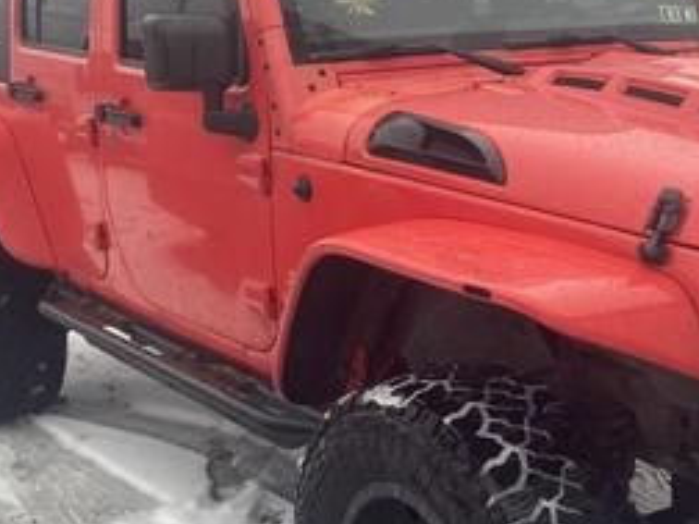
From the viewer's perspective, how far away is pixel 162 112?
4.08 metres

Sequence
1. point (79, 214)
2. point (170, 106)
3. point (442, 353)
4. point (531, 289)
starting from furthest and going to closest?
point (79, 214) → point (170, 106) → point (442, 353) → point (531, 289)

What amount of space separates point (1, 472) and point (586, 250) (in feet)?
9.90

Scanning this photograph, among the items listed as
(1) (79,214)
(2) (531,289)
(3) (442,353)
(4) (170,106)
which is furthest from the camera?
(1) (79,214)

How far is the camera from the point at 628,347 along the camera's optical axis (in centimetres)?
244

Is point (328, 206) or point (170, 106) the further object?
point (170, 106)

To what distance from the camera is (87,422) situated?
5555 mm

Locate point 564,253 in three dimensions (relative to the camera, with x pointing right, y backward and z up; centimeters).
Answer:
(42, -271, 2)

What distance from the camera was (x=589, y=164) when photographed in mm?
2795

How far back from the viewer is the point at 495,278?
8.53ft

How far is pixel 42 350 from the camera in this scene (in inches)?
216

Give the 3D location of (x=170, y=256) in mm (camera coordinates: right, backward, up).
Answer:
(-528, -4222, 15)

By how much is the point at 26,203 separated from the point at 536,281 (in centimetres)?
293

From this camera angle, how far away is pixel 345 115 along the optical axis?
3.41 metres

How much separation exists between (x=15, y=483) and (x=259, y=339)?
5.05 feet

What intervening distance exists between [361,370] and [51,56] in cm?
189

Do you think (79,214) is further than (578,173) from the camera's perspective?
Yes

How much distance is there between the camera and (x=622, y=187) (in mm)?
2686

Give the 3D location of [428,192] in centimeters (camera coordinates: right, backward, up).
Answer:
(18, -309, 15)

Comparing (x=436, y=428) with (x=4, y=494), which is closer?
(x=436, y=428)

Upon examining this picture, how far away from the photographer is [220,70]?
3538 millimetres

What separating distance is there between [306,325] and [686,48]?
1.57 m

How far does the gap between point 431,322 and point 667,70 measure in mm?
897
